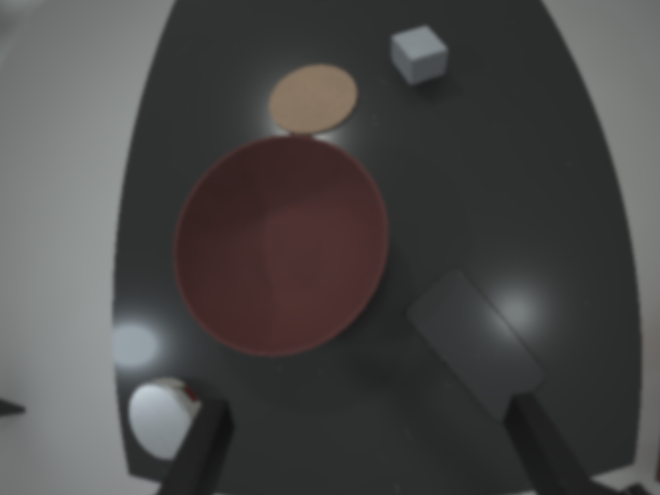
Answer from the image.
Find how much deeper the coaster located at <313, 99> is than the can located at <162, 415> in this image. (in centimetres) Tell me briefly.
About 8.1 centimeters further away.

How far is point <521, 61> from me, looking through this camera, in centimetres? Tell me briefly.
34.0 centimeters or so.

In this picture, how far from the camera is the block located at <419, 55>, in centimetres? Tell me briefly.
31.2 centimeters or so.

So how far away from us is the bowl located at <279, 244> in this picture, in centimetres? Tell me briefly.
33.3 centimeters or so.

